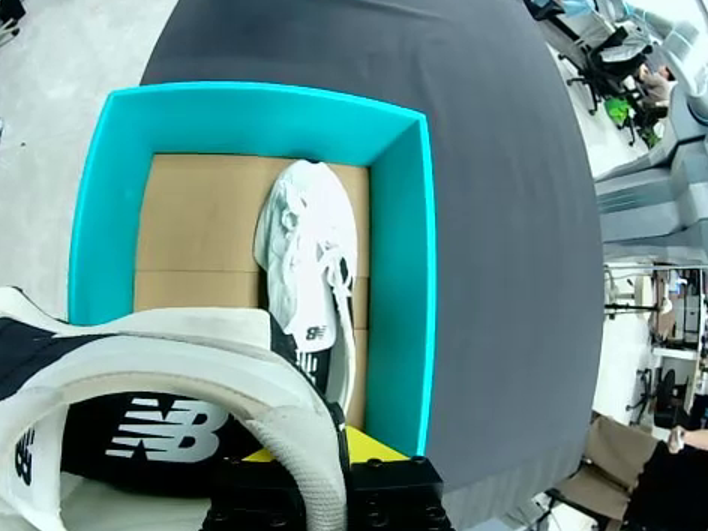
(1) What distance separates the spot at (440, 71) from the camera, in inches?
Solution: 19.3 in
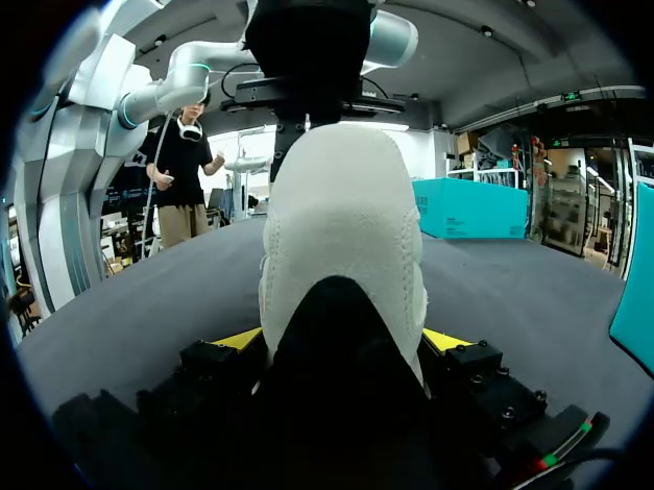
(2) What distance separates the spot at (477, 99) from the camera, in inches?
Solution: 108.2 in
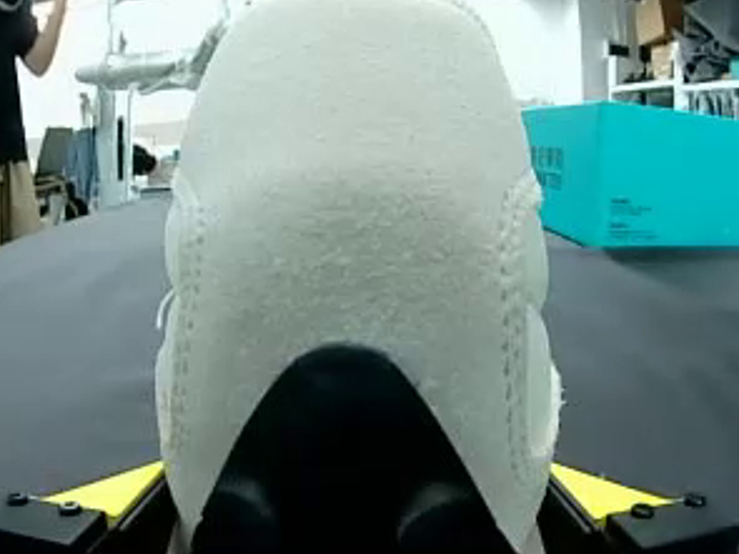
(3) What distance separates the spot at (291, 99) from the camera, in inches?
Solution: 3.1 in
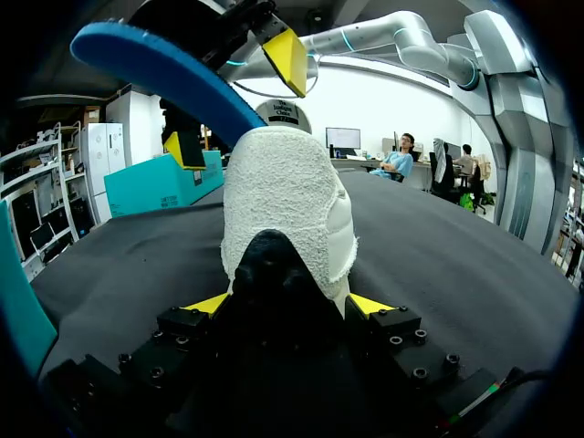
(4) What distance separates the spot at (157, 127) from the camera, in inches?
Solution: 105.9 in
